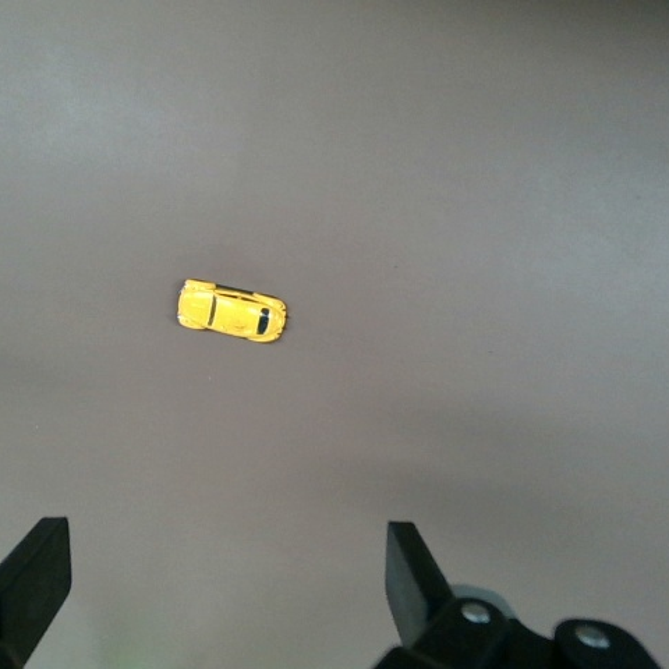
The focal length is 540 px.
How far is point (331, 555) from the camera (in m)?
0.586
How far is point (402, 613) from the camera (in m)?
0.128
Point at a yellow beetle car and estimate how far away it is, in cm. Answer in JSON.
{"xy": [234, 312], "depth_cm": 51.1}
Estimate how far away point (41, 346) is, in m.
0.566
